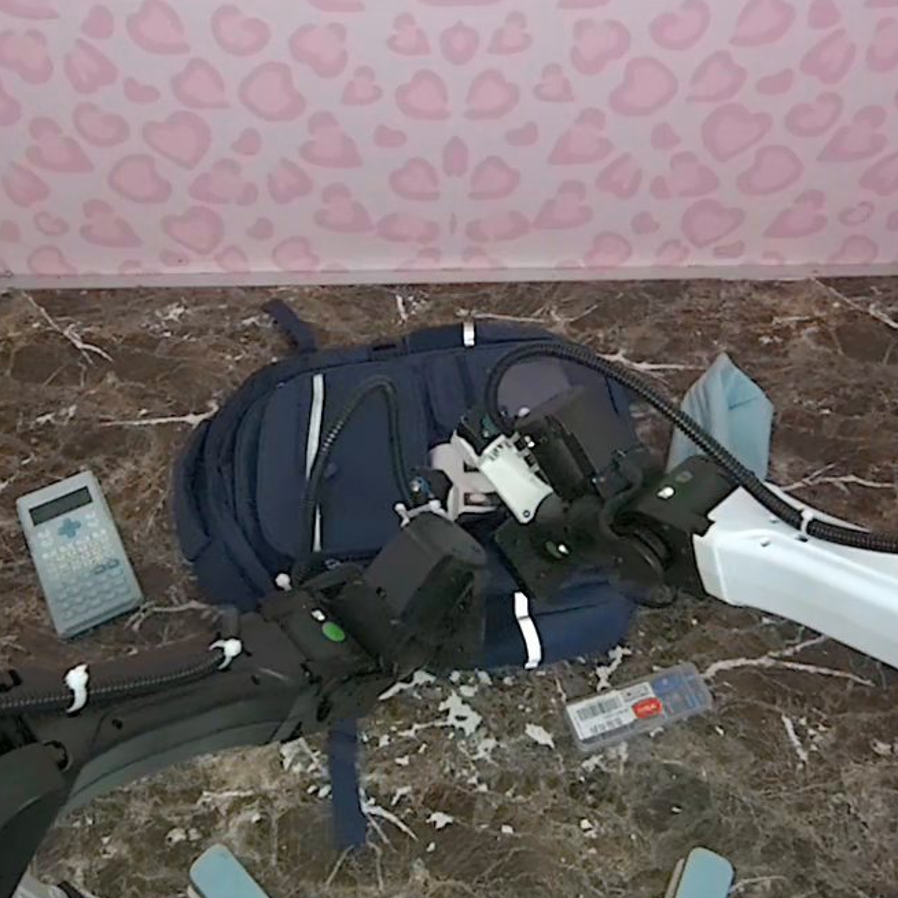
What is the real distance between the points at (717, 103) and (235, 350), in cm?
59.0
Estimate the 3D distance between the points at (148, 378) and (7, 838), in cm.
74.0
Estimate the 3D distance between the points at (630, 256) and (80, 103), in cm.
65.7
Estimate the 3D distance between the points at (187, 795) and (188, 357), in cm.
48.1
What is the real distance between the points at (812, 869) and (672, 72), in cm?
74.9
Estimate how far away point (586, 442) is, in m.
0.682
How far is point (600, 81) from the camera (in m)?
1.071
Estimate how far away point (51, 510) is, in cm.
101.9
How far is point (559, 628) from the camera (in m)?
0.865
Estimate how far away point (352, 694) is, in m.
0.620
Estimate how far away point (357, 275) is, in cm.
125.9
